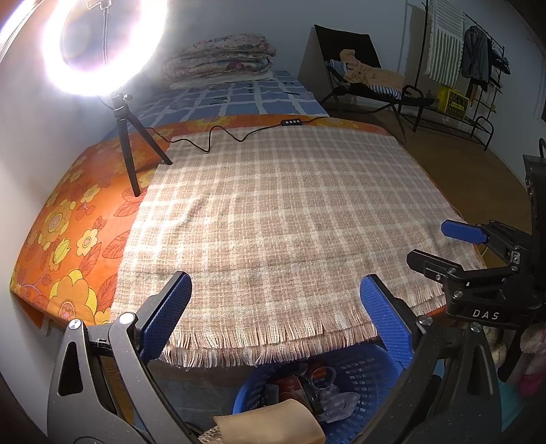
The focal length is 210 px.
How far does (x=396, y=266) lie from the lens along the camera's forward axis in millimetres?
272

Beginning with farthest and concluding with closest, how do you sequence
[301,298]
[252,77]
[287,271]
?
[252,77] > [287,271] > [301,298]

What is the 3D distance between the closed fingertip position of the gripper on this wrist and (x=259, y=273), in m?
0.14

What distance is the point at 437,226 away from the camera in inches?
12.58

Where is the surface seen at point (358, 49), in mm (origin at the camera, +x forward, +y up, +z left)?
(1216, 1362, -694)

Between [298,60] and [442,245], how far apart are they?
5.988 ft

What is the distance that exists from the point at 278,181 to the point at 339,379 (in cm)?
47.6

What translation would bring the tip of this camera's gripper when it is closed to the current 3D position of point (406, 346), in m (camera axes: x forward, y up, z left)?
(-0.072, -0.017, -0.053)

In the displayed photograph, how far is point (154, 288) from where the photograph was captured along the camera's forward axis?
24.0 cm

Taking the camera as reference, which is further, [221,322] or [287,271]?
[287,271]

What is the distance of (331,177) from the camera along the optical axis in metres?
0.40

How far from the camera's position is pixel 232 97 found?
2.832 feet

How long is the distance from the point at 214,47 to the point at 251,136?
0.95 meters

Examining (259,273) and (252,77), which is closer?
(259,273)

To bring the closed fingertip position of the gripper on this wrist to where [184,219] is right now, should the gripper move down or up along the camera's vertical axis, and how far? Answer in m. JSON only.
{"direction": "up", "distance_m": 0.029}

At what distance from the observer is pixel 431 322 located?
0.06m

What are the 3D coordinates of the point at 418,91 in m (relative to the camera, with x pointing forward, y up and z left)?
(1.264, 1.078, -1.262)

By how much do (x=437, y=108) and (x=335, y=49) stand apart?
1155 mm

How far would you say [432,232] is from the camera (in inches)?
12.12

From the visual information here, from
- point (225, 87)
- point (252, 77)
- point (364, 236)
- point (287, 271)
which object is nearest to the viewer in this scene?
point (287, 271)

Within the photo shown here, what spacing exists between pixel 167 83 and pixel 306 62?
117.4 centimetres

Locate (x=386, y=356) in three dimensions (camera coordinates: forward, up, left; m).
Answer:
(0.220, -0.201, -0.162)

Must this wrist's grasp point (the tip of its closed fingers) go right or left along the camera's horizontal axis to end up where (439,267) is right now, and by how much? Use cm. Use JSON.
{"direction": "right", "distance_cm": 12.9}

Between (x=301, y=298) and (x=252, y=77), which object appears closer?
(x=301, y=298)

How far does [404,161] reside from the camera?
48.2 cm

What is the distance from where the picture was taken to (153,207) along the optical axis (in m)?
0.34

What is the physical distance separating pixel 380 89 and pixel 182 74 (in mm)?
1250
